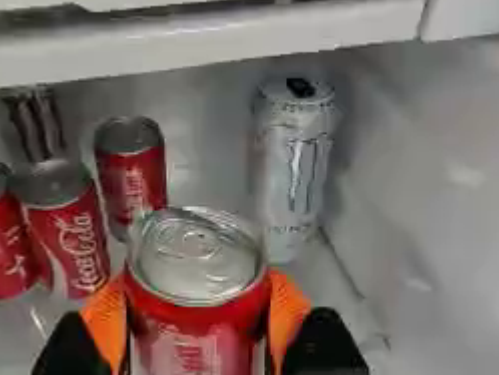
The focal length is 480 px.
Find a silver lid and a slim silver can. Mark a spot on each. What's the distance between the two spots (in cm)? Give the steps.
Silver lid: at (199, 255), depth ≈ 17.5 cm
Slim silver can: at (295, 161), depth ≈ 33.9 cm
Offset across the image ≈ 8.7 cm
Depth offset = 33.9 − 17.5 = 16.4 cm
Straight-line distance = √(offset across the image² + depth offset²) = √(8.7² + 16.4²) = 18.6 cm
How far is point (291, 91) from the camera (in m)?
0.327
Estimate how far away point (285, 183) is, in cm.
35.2
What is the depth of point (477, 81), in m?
0.226
